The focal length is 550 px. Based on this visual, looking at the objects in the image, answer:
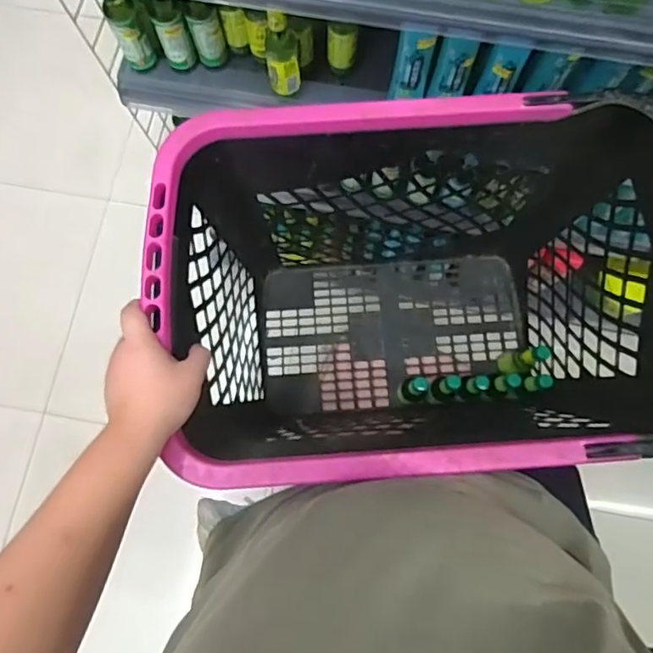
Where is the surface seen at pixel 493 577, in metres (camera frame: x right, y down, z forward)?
(0.093, 0.135, 0.319)

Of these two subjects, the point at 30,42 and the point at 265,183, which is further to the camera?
the point at 30,42

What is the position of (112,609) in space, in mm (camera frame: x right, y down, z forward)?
(-315, 410, 875)

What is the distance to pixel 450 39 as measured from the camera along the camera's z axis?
1.893 ft

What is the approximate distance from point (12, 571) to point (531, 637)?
1.050ft

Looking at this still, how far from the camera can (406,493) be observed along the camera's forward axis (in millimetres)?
435

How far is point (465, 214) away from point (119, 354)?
53.3cm

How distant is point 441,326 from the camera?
0.97 m

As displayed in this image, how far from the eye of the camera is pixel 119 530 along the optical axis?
17.55 inches

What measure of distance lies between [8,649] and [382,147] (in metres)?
0.56

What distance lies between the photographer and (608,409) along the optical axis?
0.72 m

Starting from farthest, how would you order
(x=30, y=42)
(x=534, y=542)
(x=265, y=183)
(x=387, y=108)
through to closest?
(x=30, y=42) → (x=265, y=183) → (x=387, y=108) → (x=534, y=542)

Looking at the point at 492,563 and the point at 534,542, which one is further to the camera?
the point at 534,542

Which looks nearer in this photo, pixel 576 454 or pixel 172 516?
pixel 576 454

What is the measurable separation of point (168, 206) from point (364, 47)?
0.37m

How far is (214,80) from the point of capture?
757 mm

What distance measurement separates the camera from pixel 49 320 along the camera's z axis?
6.212 feet

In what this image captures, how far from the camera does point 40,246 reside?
1.84 meters

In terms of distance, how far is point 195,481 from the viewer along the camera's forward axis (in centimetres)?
50.2

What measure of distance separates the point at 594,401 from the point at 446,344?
274mm

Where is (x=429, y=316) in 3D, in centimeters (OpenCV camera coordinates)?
(18.3, -2.4, 96.9)

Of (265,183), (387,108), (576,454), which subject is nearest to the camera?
(576,454)

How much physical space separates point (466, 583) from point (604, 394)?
0.50 metres
